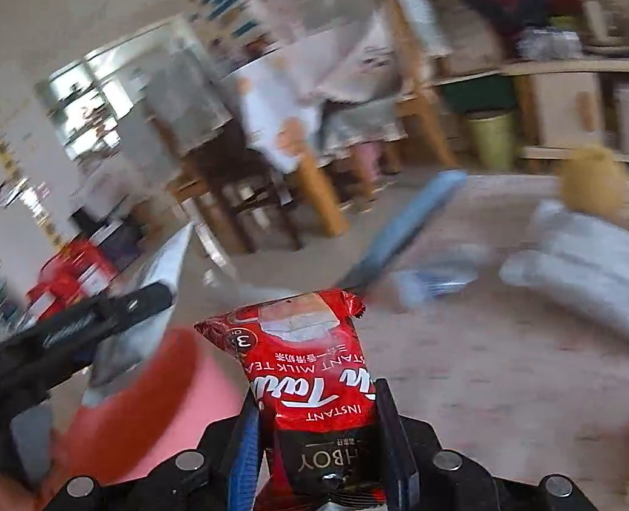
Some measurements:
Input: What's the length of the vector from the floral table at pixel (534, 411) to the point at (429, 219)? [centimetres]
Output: 28.5 cm.
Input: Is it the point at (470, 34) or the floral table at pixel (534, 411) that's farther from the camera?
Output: The point at (470, 34).
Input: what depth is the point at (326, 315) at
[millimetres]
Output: 122 mm.
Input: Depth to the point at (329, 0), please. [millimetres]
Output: 1079 mm.
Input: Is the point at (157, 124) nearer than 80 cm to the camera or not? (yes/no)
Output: No.
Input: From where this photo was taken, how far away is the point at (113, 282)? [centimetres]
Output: 275.6 cm.
